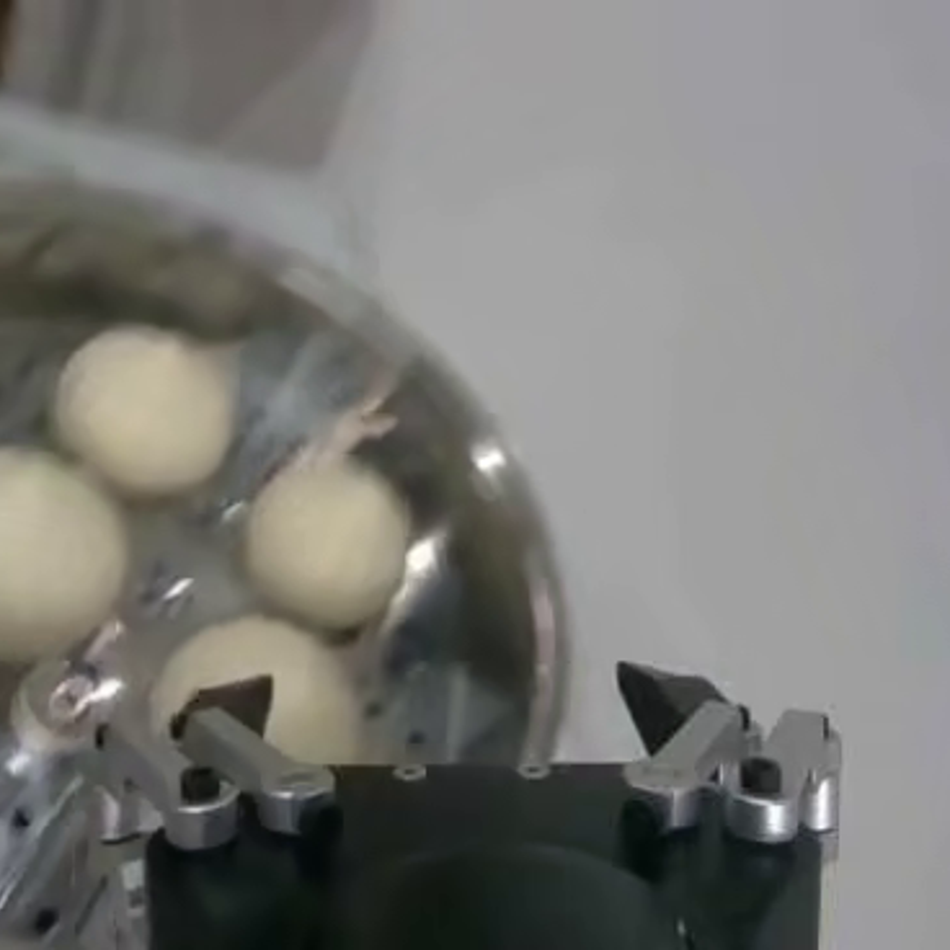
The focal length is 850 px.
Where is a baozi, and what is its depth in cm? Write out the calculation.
Location: (6, 548)
Endpoints: (6, 447), (6, 662)
Apparent size = 662 − 447 = 215 px
True size ≈ 7.1 cm
Distance from the camera = focal length × true size / apparent size = 850 × 7.1 / 215 = 28.1 cm
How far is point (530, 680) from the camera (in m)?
0.328
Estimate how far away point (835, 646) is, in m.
0.464
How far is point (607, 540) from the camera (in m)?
0.593
